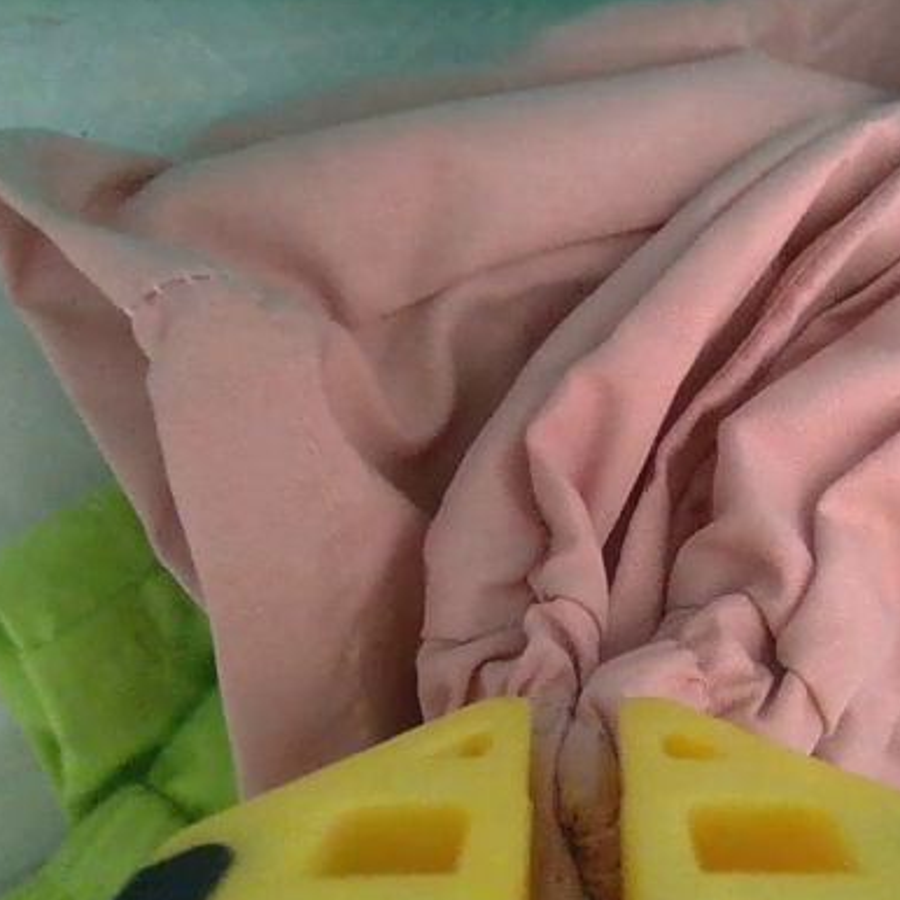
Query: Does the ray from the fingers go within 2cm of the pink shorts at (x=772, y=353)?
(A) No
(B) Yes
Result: A
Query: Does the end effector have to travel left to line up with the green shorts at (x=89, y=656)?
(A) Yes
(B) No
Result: A
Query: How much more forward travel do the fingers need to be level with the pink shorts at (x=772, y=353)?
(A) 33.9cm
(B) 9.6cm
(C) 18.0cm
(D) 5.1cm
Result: D
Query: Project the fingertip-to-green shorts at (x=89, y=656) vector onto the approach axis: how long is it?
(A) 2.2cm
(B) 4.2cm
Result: A
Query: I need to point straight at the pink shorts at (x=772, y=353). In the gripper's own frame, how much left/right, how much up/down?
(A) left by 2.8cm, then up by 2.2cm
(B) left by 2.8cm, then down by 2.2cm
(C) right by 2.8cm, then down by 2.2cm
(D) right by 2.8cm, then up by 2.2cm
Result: D
